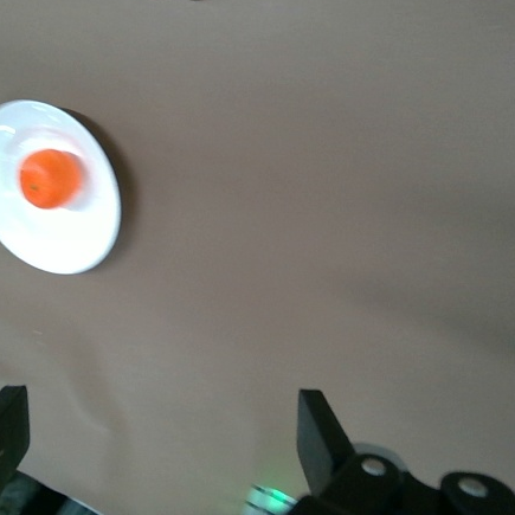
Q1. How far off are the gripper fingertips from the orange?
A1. The gap is 42.2cm.

